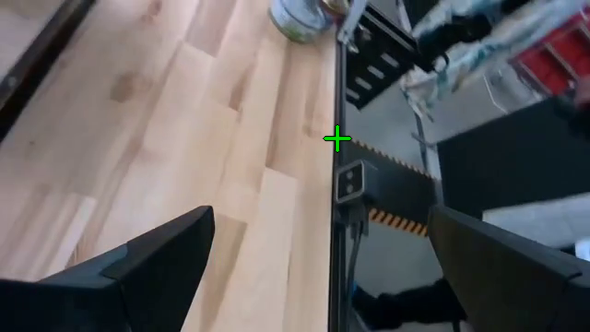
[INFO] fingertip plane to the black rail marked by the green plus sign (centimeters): 31.4
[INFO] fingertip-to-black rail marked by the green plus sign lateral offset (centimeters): 4.5 to the right
